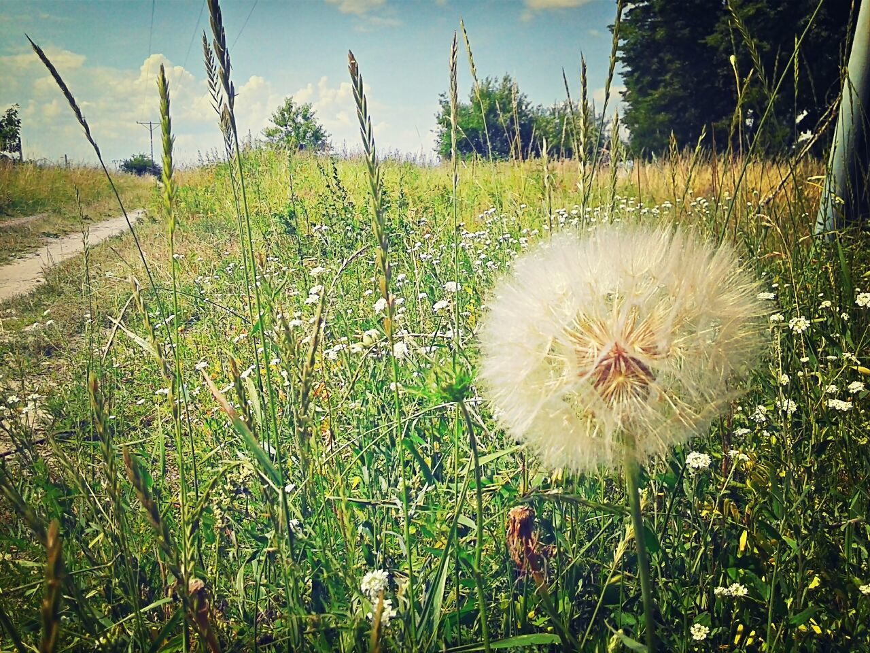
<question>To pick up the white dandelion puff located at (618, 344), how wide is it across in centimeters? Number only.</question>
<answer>7.5</answer>
